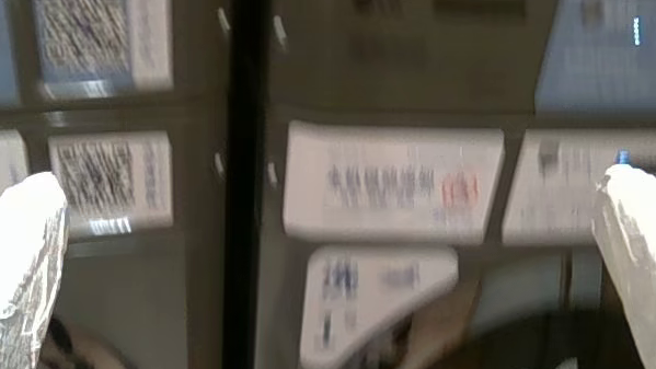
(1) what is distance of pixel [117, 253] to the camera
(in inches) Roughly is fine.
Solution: Depth: 26 in.
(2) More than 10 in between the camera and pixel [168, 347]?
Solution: Yes.
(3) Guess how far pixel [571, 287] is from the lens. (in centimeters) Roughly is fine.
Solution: Approximately 76 cm.
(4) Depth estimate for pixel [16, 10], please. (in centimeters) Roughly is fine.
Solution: Around 52 cm.
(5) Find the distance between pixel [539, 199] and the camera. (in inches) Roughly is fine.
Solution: 27 in.
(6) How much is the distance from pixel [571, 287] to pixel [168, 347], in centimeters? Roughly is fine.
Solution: That's roughly 43 cm.
